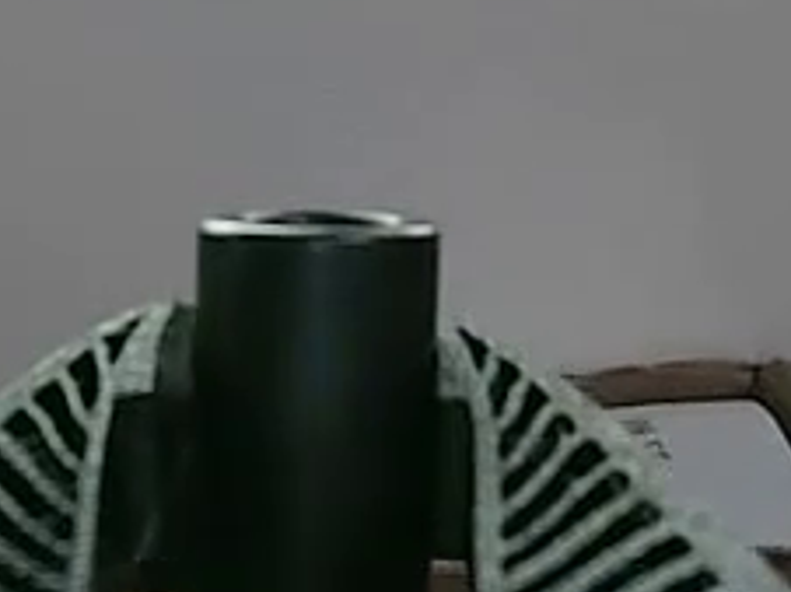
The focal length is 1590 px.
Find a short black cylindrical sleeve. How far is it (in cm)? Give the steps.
Location: (313, 467)
Edge pixels: (190, 460), (435, 468)
Size in pixels = sqrt((435 - 190)^2 + (468 - 460)^2) = 245 px
Actual size: about 2.0 cm
Depth = focal length * actual size / size in pixels = 1590 * 2.0 / 245 = 13.0 cm
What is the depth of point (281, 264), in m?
0.126
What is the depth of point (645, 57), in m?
0.524
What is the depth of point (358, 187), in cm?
52.0
